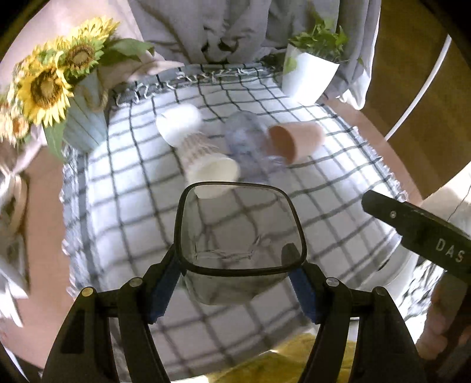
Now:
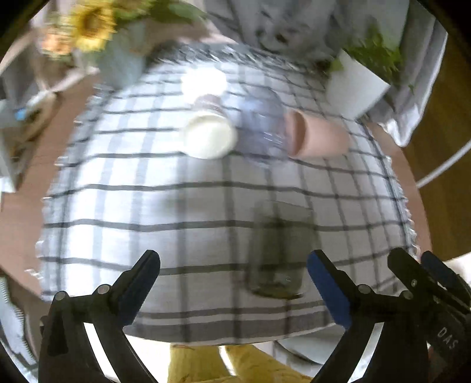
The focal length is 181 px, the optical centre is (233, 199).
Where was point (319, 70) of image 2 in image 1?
[268, 67]
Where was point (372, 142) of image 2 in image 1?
[337, 119]
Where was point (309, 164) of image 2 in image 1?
[299, 165]
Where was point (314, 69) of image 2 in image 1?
[263, 67]
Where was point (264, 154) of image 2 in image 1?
[261, 171]
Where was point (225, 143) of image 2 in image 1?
[231, 177]
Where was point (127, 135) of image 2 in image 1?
[126, 199]
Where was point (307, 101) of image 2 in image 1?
[270, 103]
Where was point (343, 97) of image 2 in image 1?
[301, 88]
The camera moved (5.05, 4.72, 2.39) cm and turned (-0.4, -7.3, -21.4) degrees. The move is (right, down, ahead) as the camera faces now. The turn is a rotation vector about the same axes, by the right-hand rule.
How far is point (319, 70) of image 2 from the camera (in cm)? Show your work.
Match in image 1: (268, 67)
Lens distortion: too large to triangulate
Depth ≈ 38.9 cm
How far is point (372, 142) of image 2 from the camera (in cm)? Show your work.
Match in image 1: (337, 119)
Lens distortion: too large to triangulate
Depth ≈ 33.5 cm
